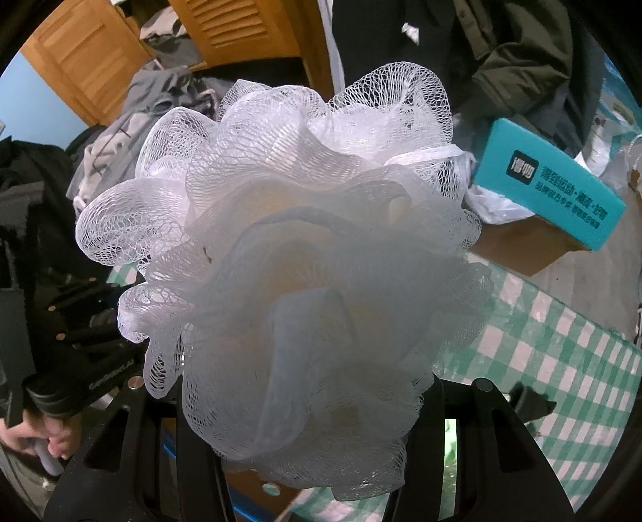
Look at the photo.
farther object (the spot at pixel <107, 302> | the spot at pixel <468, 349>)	the spot at pixel <468, 349>
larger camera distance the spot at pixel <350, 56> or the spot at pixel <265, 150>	the spot at pixel <350, 56>
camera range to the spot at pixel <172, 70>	21 inches
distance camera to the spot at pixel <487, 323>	9 inches
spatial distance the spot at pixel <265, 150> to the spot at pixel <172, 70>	33 inches
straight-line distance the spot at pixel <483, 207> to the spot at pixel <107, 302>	21 inches
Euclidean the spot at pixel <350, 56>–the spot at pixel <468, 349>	19 inches
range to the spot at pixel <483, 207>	14 inches
